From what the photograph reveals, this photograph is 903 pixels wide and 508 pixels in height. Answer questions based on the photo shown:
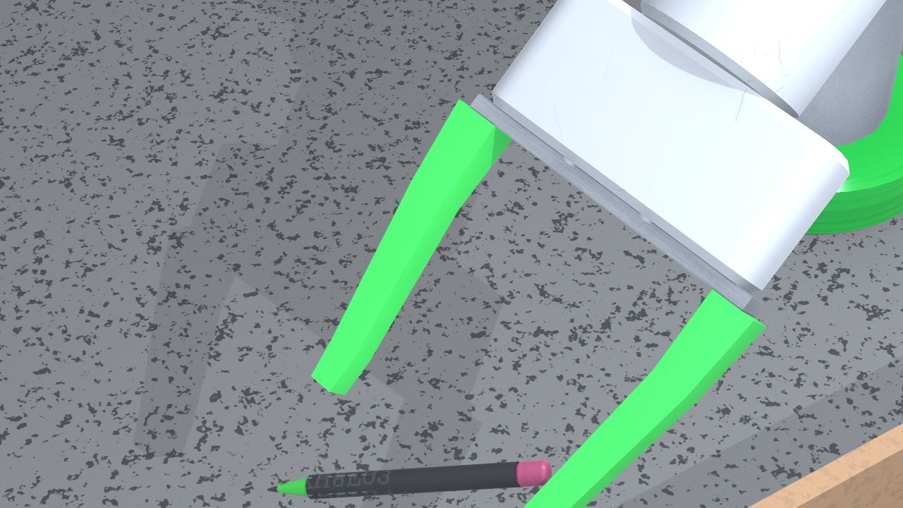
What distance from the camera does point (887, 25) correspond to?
0.831 meters

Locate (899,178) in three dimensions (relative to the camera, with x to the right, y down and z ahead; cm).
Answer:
(22.0, -3.7, 86.1)

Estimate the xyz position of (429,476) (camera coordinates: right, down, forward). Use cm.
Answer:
(-0.7, 7.7, 60.5)

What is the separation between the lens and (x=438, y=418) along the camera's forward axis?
0.788 m

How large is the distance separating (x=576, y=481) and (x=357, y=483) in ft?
0.267

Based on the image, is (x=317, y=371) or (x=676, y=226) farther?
(x=317, y=371)

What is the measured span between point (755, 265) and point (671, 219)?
3.1cm

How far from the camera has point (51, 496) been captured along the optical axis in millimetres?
755

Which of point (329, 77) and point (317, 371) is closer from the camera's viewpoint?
point (317, 371)

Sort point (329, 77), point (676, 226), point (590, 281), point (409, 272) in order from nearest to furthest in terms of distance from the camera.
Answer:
point (676, 226) → point (409, 272) → point (590, 281) → point (329, 77)

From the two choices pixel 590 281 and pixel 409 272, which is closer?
pixel 409 272

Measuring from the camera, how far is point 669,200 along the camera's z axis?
575mm

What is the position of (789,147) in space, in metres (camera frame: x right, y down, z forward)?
(0.108, -0.034, 0.563)

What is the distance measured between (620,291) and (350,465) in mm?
167

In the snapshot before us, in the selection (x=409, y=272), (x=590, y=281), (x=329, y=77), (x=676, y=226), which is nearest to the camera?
(x=676, y=226)

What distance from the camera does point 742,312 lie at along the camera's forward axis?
22.34 inches

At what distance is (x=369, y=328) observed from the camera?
2.030 feet

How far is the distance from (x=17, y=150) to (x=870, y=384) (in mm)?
453

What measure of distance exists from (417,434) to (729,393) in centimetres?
14.3

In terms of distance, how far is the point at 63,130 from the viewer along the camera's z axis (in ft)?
3.076

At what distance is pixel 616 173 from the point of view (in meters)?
0.583

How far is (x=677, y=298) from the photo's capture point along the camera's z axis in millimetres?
843

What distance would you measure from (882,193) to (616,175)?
32.0cm
